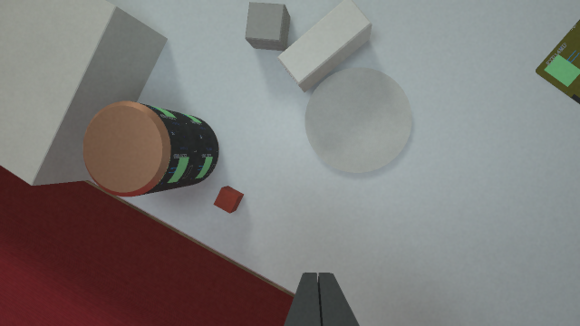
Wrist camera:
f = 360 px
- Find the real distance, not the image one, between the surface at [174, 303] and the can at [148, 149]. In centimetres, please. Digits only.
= 57
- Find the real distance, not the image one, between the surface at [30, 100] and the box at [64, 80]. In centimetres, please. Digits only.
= 4
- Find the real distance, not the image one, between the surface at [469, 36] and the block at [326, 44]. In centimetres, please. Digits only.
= 14
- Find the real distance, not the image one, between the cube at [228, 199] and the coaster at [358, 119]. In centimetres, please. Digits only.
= 15
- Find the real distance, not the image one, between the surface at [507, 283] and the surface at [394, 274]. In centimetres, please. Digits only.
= 10
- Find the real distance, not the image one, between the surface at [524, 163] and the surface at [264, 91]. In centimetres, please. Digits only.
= 25
